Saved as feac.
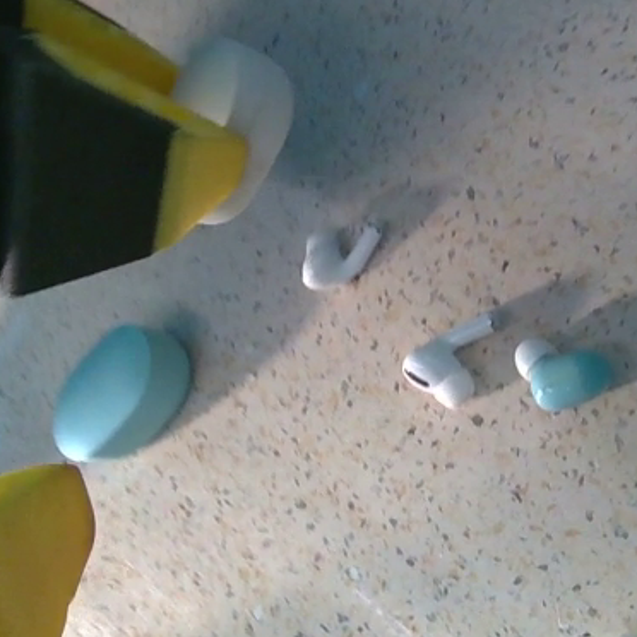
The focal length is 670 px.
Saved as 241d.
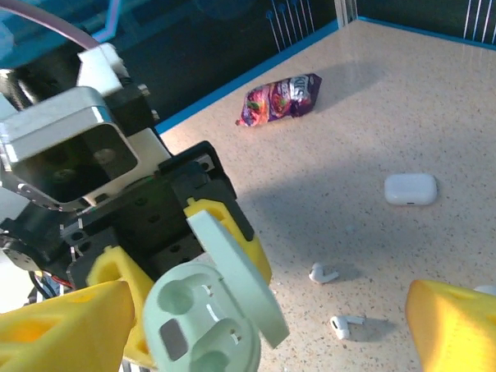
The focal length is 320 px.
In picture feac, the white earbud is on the right.
